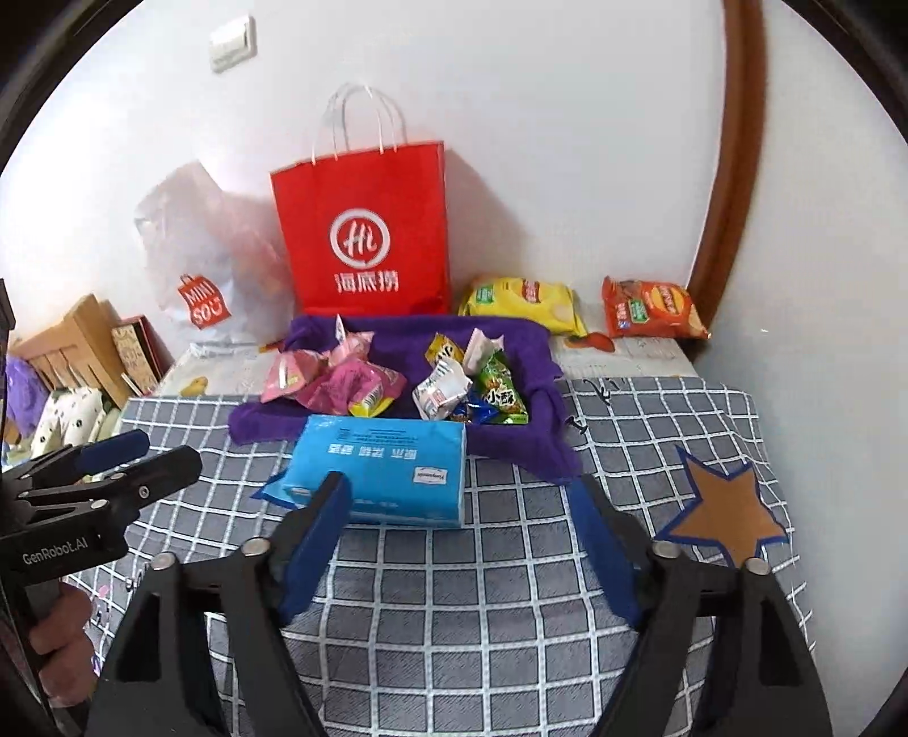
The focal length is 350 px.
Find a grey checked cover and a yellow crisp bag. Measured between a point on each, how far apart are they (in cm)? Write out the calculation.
Grey checked cover: at (483, 628), depth ≈ 22.4 cm
Yellow crisp bag: at (540, 303), depth ≈ 51.2 cm
Gap across the image ≈ 33.0 cm
Depth gap = 51.2 - 22.4 = 28.8 cm
Straight-line distance = √(gap across the image² + depth gap²) = √(33.0² + 28.8²) = 43.8 cm
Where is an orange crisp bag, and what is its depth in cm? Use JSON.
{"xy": [638, 308], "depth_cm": 50.8}
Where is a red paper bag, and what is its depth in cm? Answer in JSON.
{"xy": [364, 218], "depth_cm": 40.6}
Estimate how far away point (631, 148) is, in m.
0.401
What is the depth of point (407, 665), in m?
0.198
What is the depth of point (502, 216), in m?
0.502
